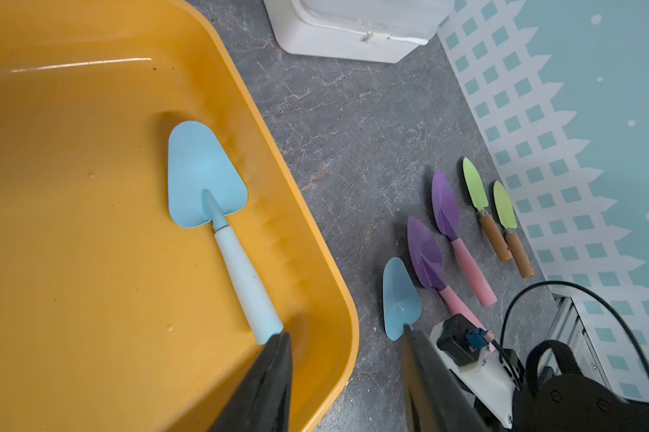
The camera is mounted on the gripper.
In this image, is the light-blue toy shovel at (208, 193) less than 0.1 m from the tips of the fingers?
no

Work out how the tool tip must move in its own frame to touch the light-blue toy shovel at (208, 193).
0.130 m left, then 0.052 m down, then 0.194 m forward

